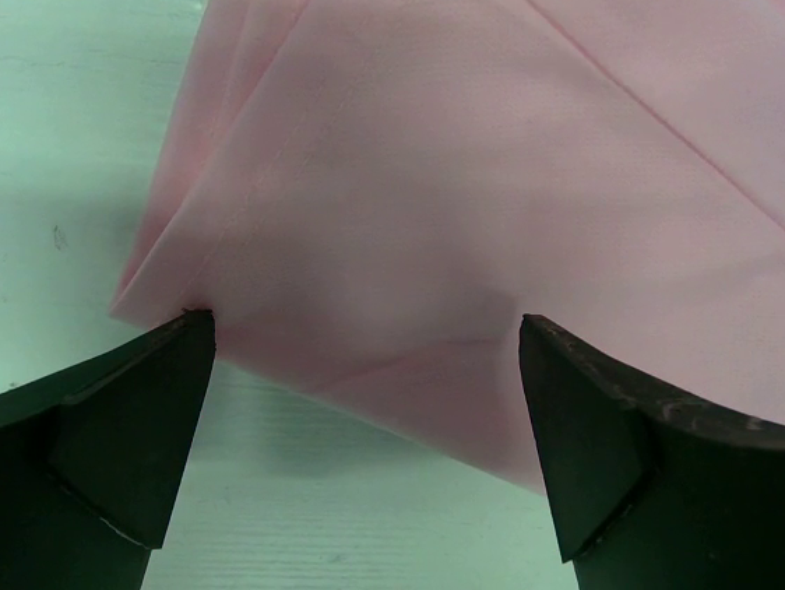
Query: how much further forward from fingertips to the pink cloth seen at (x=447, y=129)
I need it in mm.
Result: 34 millimeters
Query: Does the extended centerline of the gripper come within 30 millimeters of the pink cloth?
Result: no
